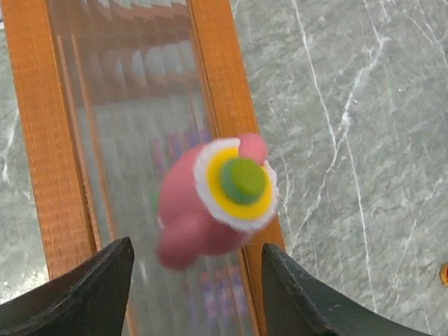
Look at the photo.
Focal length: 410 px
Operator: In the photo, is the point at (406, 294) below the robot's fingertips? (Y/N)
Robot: Y
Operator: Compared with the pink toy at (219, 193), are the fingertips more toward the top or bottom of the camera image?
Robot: bottom
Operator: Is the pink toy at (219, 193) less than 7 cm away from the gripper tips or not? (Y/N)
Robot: Y
